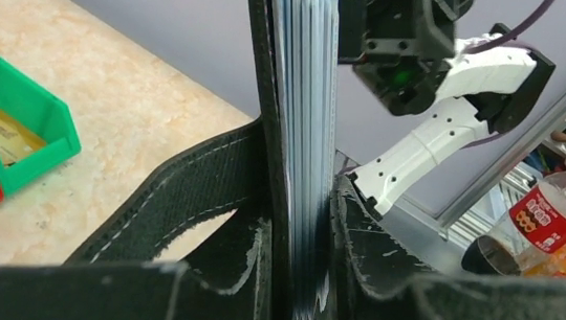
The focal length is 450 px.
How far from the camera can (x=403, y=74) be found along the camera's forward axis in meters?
0.394

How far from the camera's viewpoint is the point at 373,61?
294mm

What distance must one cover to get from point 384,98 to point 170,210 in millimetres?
333

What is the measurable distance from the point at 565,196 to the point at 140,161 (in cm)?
71.0

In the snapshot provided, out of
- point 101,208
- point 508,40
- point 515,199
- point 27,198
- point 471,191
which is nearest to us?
point 508,40

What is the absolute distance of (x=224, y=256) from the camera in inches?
3.36

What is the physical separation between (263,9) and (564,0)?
816 mm

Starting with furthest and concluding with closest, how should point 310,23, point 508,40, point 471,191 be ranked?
point 471,191 > point 508,40 > point 310,23

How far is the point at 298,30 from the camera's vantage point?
112mm

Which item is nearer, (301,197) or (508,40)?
(301,197)

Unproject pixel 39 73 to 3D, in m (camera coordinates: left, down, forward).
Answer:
(0.382, -0.136, 0.716)

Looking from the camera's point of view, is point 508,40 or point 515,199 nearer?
point 508,40

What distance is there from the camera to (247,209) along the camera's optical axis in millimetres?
114

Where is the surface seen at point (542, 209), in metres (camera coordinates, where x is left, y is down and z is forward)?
(-0.452, 0.087, 0.771)

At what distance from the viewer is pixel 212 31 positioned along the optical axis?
929 millimetres

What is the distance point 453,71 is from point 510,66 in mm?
107

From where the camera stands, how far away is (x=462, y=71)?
45.6 centimetres

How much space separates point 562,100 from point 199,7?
0.721 meters

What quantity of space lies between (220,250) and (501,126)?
590 millimetres

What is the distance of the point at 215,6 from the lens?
90.1 cm

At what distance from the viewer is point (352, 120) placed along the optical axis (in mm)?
946

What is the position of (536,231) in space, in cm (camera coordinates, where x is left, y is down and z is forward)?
(-44.5, 12.6, 78.1)

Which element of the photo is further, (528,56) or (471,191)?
(471,191)
